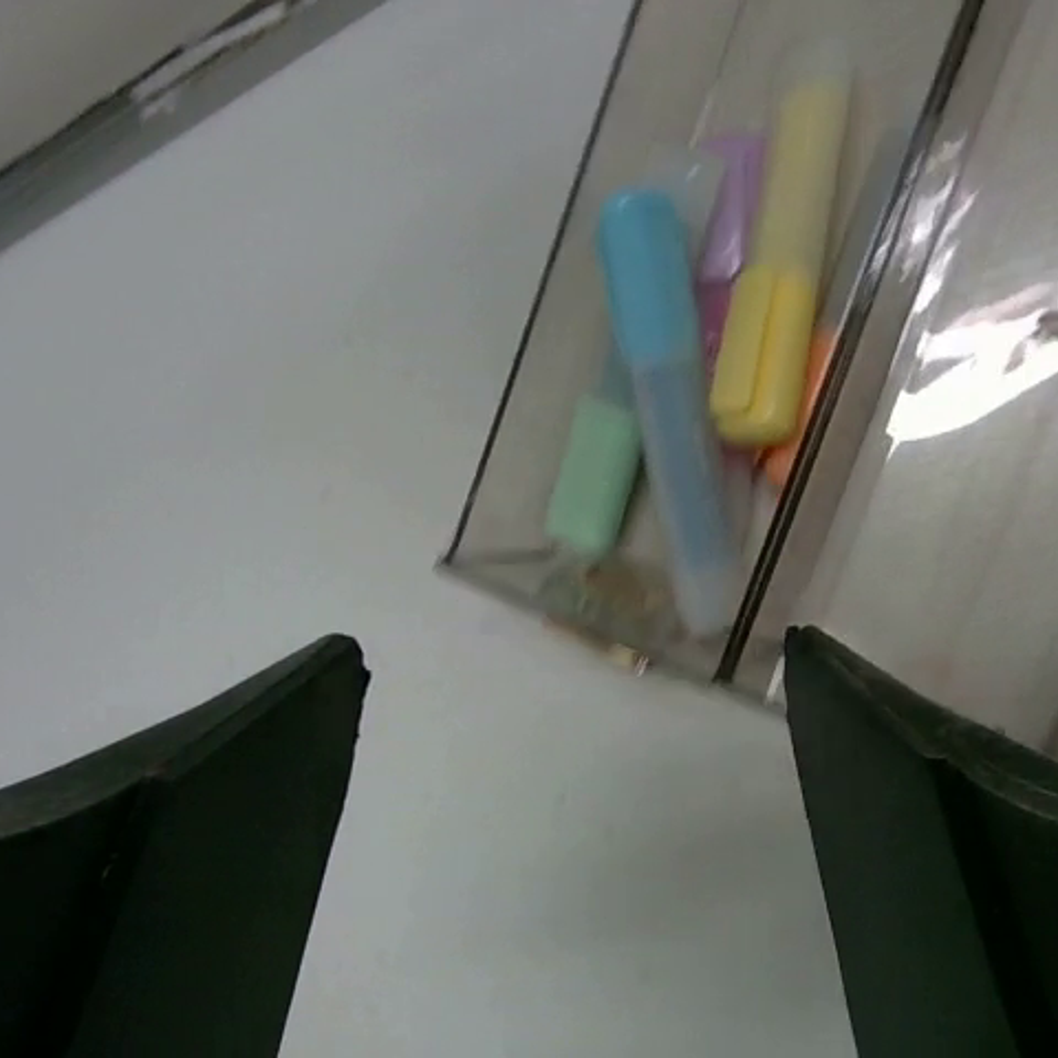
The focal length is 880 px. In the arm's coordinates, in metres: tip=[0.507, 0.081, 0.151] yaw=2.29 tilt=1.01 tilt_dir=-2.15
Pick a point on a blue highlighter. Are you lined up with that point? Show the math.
Blue highlighter: pixel (640, 241)
Spot straight below the gripper: (701, 633)
Gap right in the image: about -0.012 m
Gap up in the image: about 0.101 m
Image right, in the arm's axes = (cos(yaw), sin(yaw)) = (cos(2.29), sin(2.29)) = (-0.659, 0.752)
Image up, in the arm's axes = (-sin(yaw), cos(yaw)) = (-0.752, -0.659)
Move = gap right * image right + gap up * image up = -0.012 * (-0.659, 0.752) + 0.101 * (-0.752, -0.659) = (-0.068, -0.076) m
Goal = tip + move = (0.507, 0.081) + (-0.068, -0.076) = (0.439, 0.005) m
Length of the move = sqrt((-0.068)^2 + (-0.076)^2) = 0.102 m
Lined up (within 0.02 m)? 0.102 >= 0.02, so no
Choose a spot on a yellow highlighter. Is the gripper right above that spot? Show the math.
Yellow highlighter: pixel (759, 380)
Spot straight below the gripper: (701, 633)
Gap right in the image: about 0.015 m
Gap up in the image: about 0.065 m
Image right, in the arm's axes = (cos(yaw), sin(yaw)) = (cos(2.29), sin(2.29)) = (-0.659, 0.752)
Image up, in the arm's axes = (-sin(yaw), cos(yaw)) = (-0.752, -0.659)
Move = gap right * image right + gap up * image up = 0.015 * (-0.659, 0.752) + 0.065 * (-0.752, -0.659) = (-0.059, -0.032) m
Goal = tip + move = (0.507, 0.081) + (-0.059, -0.032) = (0.448, 0.049) m
Length of the move = sqrt((-0.059)^2 + (-0.032)^2) = 0.067 m
Lined up (within 0.02 m)? 0.067 >= 0.02, so no
